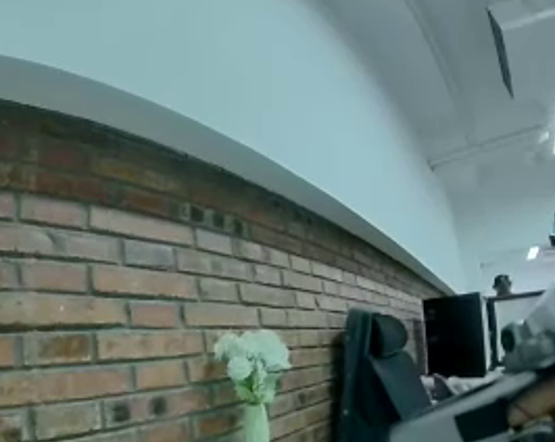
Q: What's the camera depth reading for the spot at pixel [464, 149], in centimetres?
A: Roughly 307.7 centimeters.
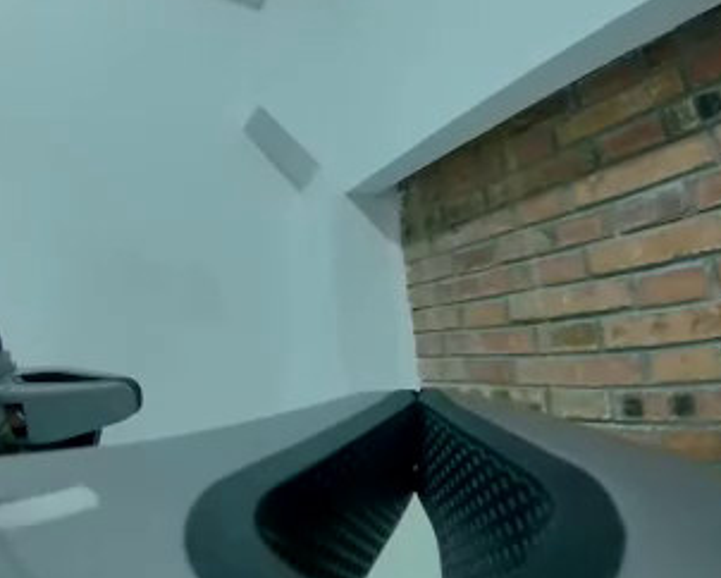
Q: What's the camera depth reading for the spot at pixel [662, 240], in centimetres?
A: Roughly 39.5 centimeters.
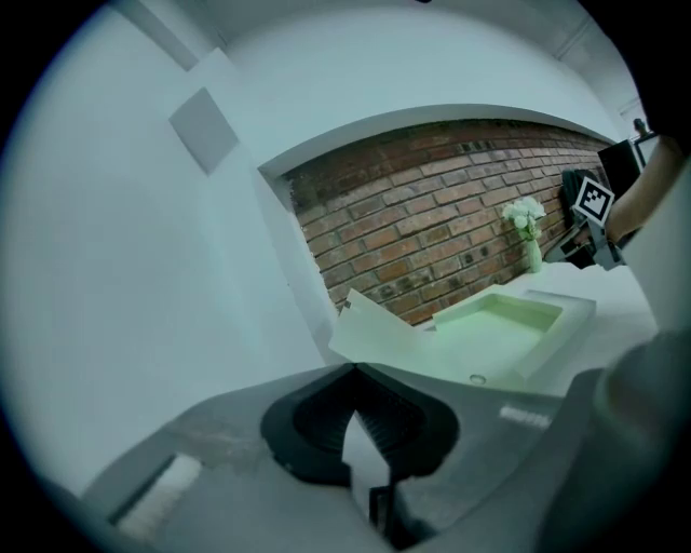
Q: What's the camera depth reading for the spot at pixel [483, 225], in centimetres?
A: Roughly 48.4 centimeters.
